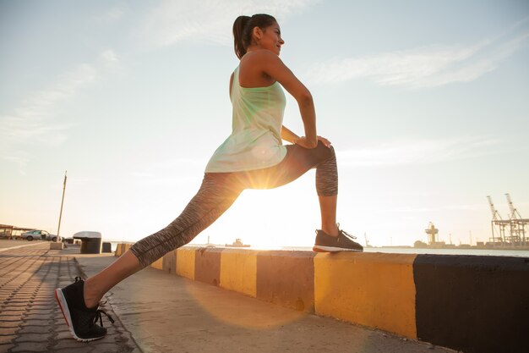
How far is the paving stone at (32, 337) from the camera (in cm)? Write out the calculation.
Opposite edges: (15, 338), (48, 338)
True span ≈ 19.4 cm
Span in pixels = 48 − 15 = 33 px
Focal length ≈ 320 px
Depth = focal length × true span / span in pixels = 320 × 19.4 / 33 = 188.1 cm
